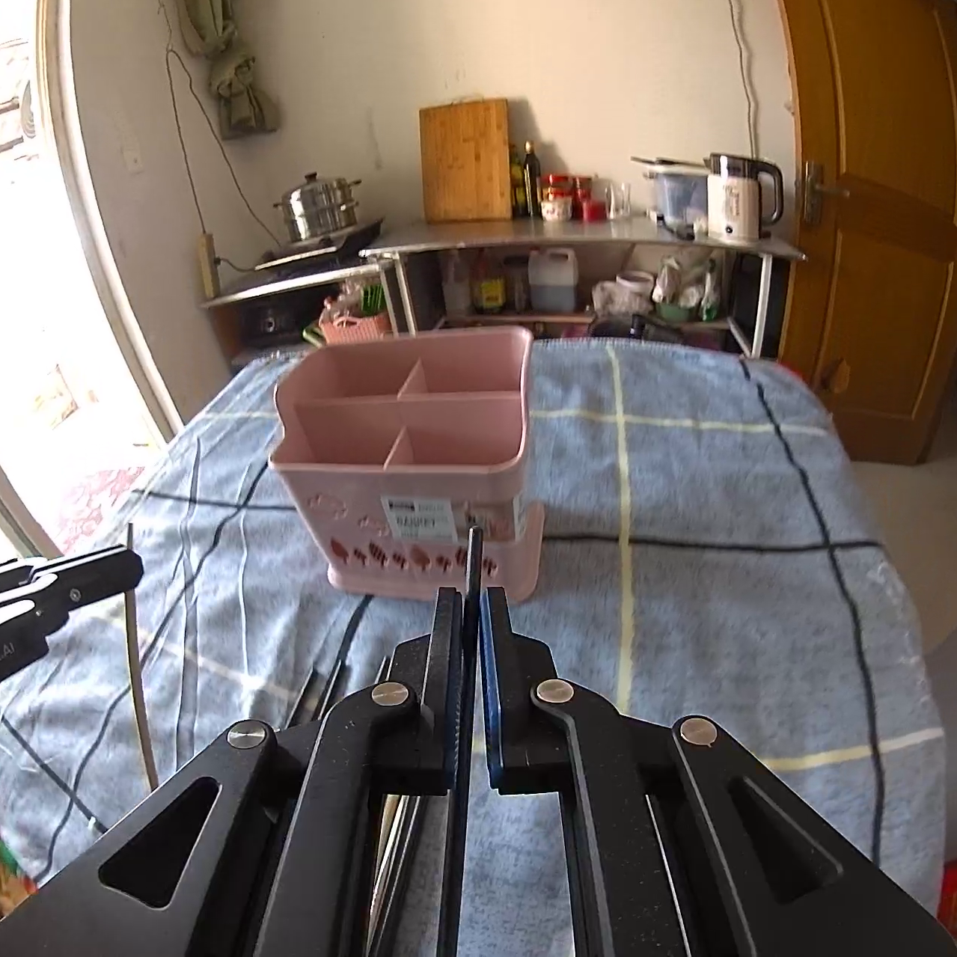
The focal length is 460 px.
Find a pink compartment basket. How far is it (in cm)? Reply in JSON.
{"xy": [403, 438], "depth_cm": 26.4}
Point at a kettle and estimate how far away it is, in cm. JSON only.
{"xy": [736, 191], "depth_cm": 79.9}
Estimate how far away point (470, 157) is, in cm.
123.6
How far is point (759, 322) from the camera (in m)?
1.00
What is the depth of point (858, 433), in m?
1.18
